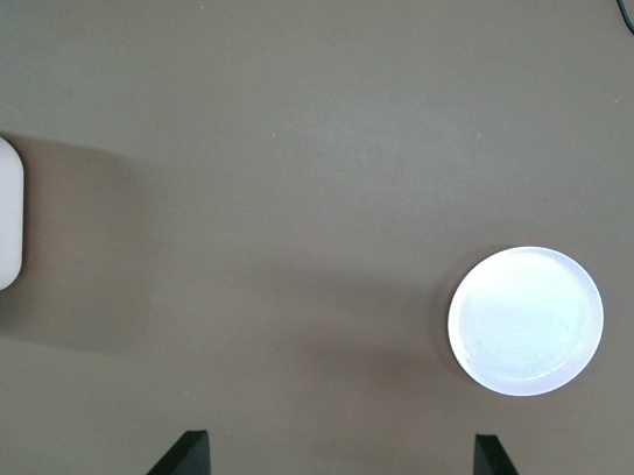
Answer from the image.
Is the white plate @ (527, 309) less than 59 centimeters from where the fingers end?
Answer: Yep
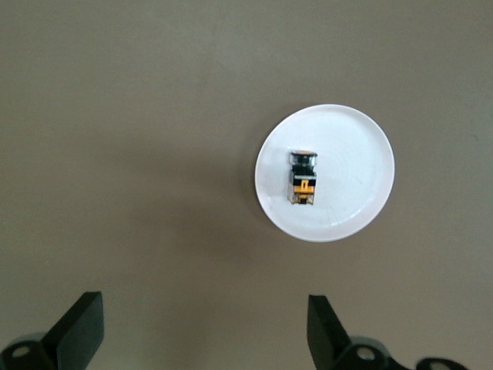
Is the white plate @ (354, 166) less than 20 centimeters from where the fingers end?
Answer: Nope
